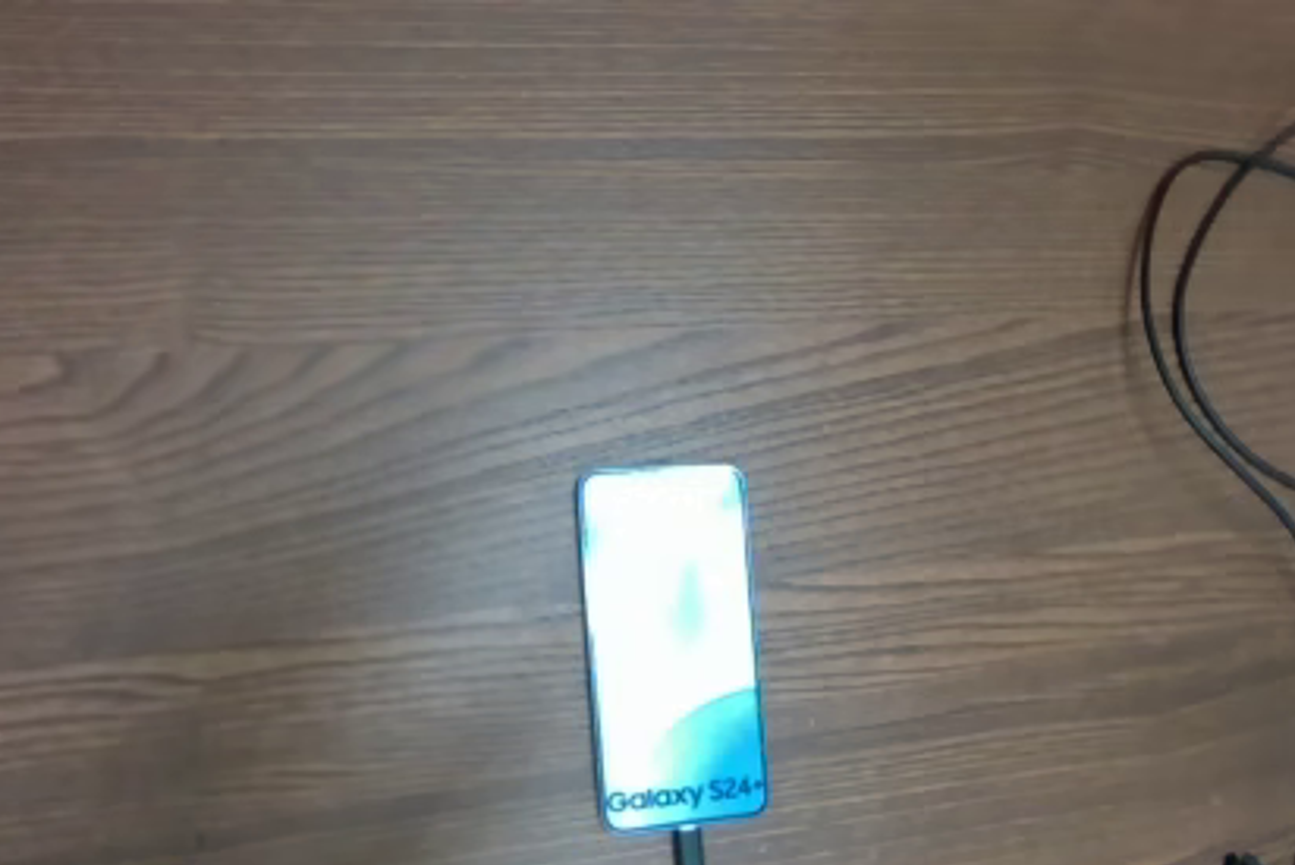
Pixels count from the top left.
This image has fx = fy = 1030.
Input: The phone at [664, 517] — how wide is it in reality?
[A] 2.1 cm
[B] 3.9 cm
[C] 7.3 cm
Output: C
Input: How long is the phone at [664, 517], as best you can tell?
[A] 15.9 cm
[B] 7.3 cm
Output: A
